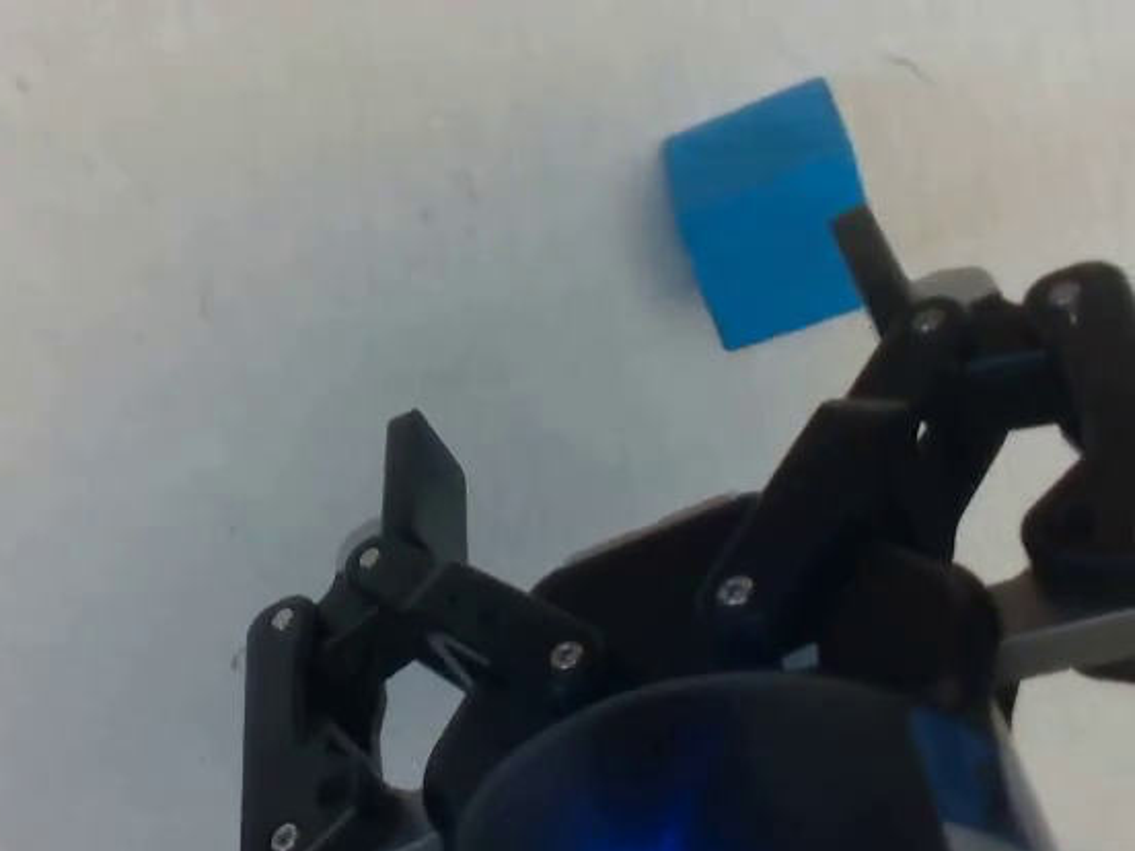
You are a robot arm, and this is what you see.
**Question:** Would you mind estimating how wide the blue cube at x=763, y=212 is? Report lengths in cm.
**Answer:** 4.9 centimeters

**Question:** Give the depth of the blue cube at x=763, y=212 relative to the camera. Report lengths in cm.
**Answer:** 33.8 centimeters

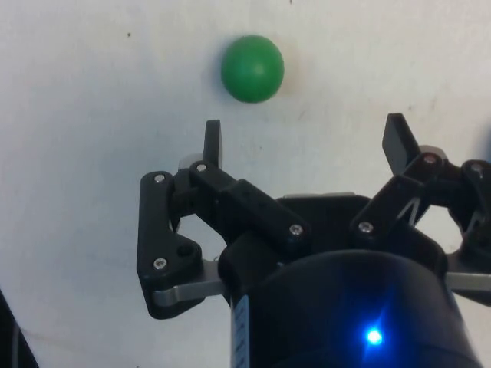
**Question:** Would you mind estimating how wide the green ball at x=252, y=67 is? Report lengths in cm.
**Answer:** 4.2 centimeters

**Question:** Give the depth of the green ball at x=252, y=67 relative to the camera. Report lengths in cm.
**Answer:** 29.9 centimeters

